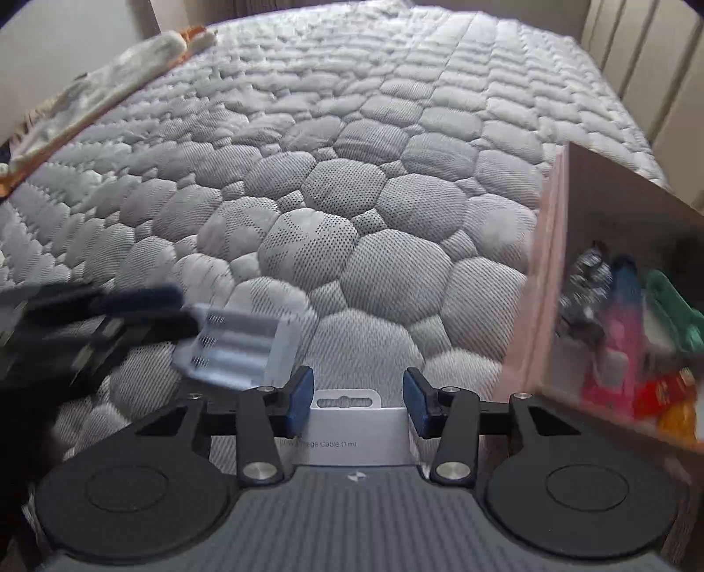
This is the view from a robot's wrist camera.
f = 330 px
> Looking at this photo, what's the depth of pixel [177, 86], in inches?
I'd say 20.4 inches.
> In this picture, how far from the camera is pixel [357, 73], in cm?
Estimated at 41.3 centimeters.
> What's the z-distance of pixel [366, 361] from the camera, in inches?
Its depth is about 7.4 inches.
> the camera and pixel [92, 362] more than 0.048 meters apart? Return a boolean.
True
